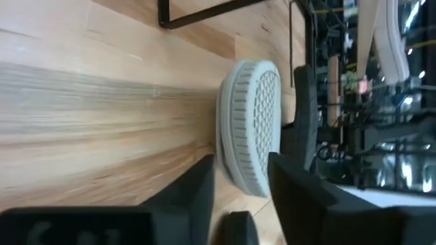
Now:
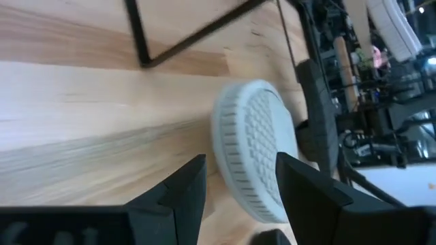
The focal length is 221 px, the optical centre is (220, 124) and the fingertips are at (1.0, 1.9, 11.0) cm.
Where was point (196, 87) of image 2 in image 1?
[204, 61]
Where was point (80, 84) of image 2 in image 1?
[102, 24]
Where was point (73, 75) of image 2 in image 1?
[98, 13]
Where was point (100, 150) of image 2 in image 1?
[109, 92]
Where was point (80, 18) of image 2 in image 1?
out of view
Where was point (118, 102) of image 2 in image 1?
[132, 52]
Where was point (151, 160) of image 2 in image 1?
[153, 117]
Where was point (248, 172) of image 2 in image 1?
[249, 148]
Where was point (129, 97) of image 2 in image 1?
[143, 51]
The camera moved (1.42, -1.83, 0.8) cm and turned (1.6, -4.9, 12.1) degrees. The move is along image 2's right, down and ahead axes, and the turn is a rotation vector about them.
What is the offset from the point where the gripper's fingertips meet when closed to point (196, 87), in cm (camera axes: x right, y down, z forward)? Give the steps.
In image 1: (204, 61)
Lens distortion: small
With the camera's turn undone = (204, 61) rotated by (-1.6, 4.9, -12.1) degrees = (211, 71)
Disparity in y = 71 − 87 = -16 px
Pixels from centre = 71 − 124 = -53 px
Depth = (focal length × move down − pixels from centre × move ahead) ÷ disparity = (221 × (-1.83) − (-53) × 0.8) ÷ (-16) = (-404.43 − (-42.4)) ÷ (-16) = -362.03 ÷ (-16) = 22.6 cm
Right of the camera = (x − centre x) × depth ÷ focal length = (196 − 220) × 22.6 ÷ 221 = -2.5 cm
Down from the camera = (y − centre y) × depth ÷ focal length = (87 − 124) × 22.6 ÷ 221 = -3.8 cm
From the fingertips = (right, down, depth) − fingertips = (-2.5, -3.8, 22.6) − (1.0, 1.9, 11.0) = (-3.5, -5.7, 11.6) cm
Would closing now pinch that exact spot? no
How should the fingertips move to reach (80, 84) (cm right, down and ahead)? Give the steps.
In image 1: (102, 24)
Lens distortion: small
With the camera's turn undone = (102, 24) rotated by (-1.6, 4.9, -12.1) degrees = (110, 59)
Disparity in x = 110 − 80 = 30 px
Pixels from centre = 110 − 220 = -110 px
Depth = (focal length × move right − pixels from centre × move ahead) ÷ disparity = (221 × 1.42 − (-110) × 0.8) ÷ 30 = (313.82 − (-88)) ÷ 30 = 401.82 ÷ 30 = 13.4 cm
Right of the camera = (x − centre x) × depth ÷ focal length = (80 − 220) × 13.4 ÷ 221 = -8.5 cm
Down from the camera = (y − centre y) × depth ÷ focal length = (84 − 124) × 13.4 ÷ 221 = -2.4 cm
From the fingertips = (right, down, depth) − fingertips = (-8.5, -2.4, 13.4) − (1.0, 1.9, 11.0) = (-9.5, -4.3, 2.4) cm
Would closing now pinch that exact spot? no
